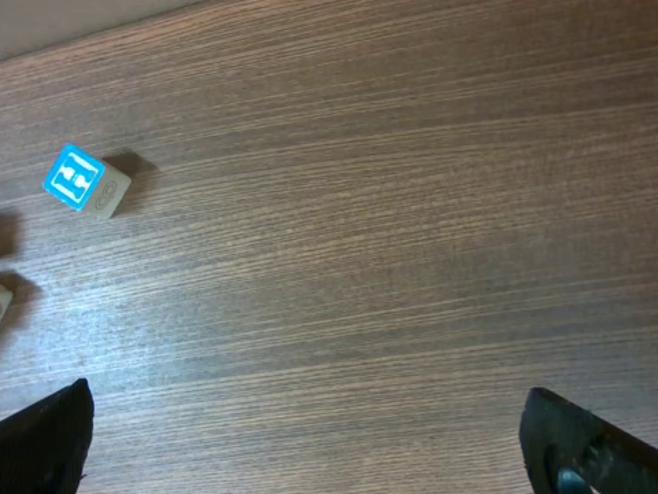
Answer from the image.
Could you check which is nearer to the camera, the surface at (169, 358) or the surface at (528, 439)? The surface at (528, 439), by the look of it.
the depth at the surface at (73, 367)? It's about 10.5 inches away.
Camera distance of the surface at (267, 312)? Close to 10.2 inches.
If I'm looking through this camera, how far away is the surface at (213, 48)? Looks like 10.9 inches.
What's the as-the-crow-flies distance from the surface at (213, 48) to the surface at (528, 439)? The distance is about 10.7 inches.
